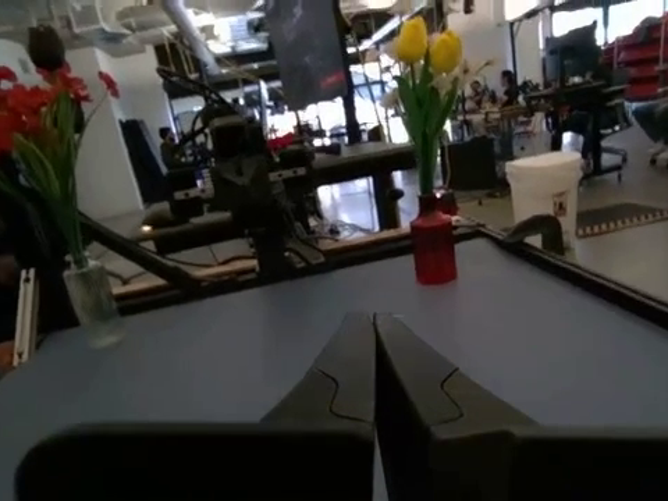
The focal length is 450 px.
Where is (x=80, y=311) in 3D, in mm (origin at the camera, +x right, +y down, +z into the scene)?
(-344, 82, 607)

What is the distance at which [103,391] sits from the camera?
500 mm

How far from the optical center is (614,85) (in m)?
4.236

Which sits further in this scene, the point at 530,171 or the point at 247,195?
the point at 530,171

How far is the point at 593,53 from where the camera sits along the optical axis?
13.515 feet

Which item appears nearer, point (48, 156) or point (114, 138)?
point (48, 156)

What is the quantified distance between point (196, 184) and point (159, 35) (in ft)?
16.694

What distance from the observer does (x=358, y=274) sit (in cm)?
72.6

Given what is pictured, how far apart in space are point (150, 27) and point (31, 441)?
17.489ft

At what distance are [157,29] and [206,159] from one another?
5.054 meters

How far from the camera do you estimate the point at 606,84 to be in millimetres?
4151

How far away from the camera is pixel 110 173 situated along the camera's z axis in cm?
501.2

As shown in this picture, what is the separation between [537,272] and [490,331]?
0.181 meters

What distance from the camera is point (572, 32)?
4.132 m

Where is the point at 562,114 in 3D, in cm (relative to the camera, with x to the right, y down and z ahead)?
(220.2, -130.5, 438.2)

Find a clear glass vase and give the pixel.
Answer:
(91, 301)

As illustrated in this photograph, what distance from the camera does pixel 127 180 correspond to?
199.68 inches

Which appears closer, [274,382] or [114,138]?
[274,382]
